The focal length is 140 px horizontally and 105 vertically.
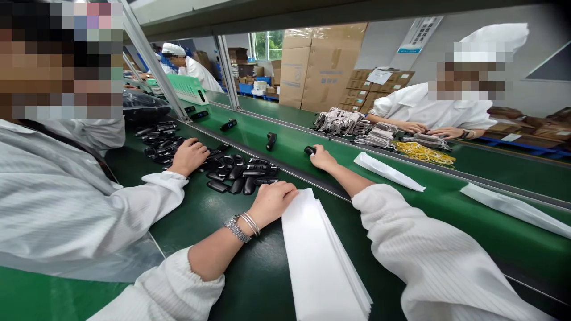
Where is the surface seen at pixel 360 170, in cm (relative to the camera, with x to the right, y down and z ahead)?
(26.9, 4.3, 48.7)

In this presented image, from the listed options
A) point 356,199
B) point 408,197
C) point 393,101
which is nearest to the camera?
point 356,199

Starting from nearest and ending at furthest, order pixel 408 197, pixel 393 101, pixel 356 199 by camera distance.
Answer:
pixel 356 199 → pixel 408 197 → pixel 393 101

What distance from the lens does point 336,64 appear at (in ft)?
3.112

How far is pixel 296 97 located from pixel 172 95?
813 millimetres

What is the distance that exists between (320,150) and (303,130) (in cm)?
31.7

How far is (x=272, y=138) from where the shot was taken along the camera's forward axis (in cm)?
61.2

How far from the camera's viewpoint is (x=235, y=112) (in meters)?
1.015

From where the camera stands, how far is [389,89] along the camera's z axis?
2290 mm

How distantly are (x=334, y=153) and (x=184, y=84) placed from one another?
4.050 ft

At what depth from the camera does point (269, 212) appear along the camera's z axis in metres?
0.259

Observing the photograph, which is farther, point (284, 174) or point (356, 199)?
point (284, 174)

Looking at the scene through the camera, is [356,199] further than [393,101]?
No

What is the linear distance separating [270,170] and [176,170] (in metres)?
0.264

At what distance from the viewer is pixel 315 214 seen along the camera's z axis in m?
0.312

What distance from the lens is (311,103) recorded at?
110.7 centimetres

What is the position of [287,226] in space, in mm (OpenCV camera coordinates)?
(9, 175, 284)

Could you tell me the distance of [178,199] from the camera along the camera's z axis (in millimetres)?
333

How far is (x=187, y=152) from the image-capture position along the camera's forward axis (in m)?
0.414

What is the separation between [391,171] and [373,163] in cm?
5.9

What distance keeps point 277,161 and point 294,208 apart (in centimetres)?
23.9

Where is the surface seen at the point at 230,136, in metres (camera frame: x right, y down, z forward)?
(-0.241, -0.154, 0.651)
